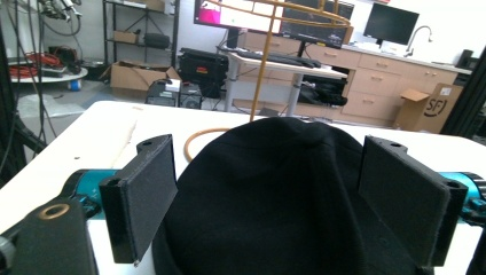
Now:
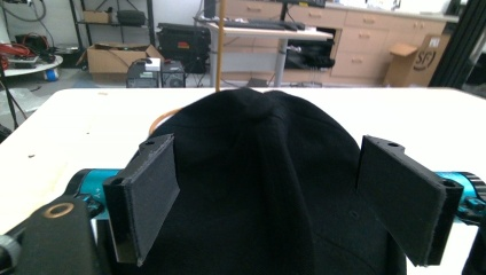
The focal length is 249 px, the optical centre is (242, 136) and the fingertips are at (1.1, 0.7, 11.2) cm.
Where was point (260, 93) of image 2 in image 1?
[305, 123]
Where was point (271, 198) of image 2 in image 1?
[323, 215]
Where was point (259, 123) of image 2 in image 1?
[311, 148]
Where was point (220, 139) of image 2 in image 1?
[269, 160]
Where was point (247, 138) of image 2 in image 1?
[297, 161]
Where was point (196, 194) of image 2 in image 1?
[243, 206]
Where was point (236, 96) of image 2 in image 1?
[286, 124]
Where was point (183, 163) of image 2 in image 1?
[232, 177]
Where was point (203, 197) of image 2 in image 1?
[252, 210]
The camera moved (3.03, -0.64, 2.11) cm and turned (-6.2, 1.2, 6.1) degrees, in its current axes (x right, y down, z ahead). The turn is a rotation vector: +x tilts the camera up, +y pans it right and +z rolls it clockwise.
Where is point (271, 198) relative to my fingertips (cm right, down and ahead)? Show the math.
Match in image 1: (323, 215)
Lens distortion: small
Corrected for the turn = (323, 215) rotated by (6.2, -1.2, -6.1) degrees = (322, 177)
Shift in x = 322 - 271 = 51 px
Pixels from centre = 322 - 242 = 80 px
Depth = (focal length × move right - pixels from centre × move ahead) / shift = (249 × 3.03 - 80 × 2.11) / 51 = (754.47 - 168.8) / 51 = 585.67 / 51 = 11.5 cm
Right of the camera = (x - centre x) × depth / focal length = (271 - 242) × 11.5 / 249 = 1.3 cm
Down from the camera = (y - centre y) × depth / focal length = (198 - 136) × 11.5 / 249 = 2.9 cm
Offset = (right, down, depth) - fingertips = (1.3, 2.9, 11.5) - (1.1, 0.7, 11.2) = (0.2, 2.2, 0.3) cm
Between the fingers? no
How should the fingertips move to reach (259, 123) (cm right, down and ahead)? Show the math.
Match in image 1: (311, 148)
Lens distortion: small
Corrected for the turn = (311, 148) rotated by (6.2, -1.2, -6.1) degrees = (305, 114)
Shift in x = 305 - 259 = 46 px
Pixels from centre = 305 - 242 = 63 px
Depth = (focal length × move right - pixels from centre × move ahead) / shift = (249 × 3.03 - 63 × 2.11) / 46 = (754.47 - 132.93) / 46 = 621.54 / 46 = 13.5 cm
Right of the camera = (x - centre x) × depth / focal length = (259 - 242) × 13.5 / 249 = 0.9 cm
Down from the camera = (y - centre y) × depth / focal length = (123 - 136) × 13.5 / 249 = -0.7 cm
Offset = (right, down, depth) - fingertips = (0.9, -0.7, 13.5) - (1.1, 0.7, 11.2) = (-0.2, -1.4, 2.3) cm
Between the fingers? no
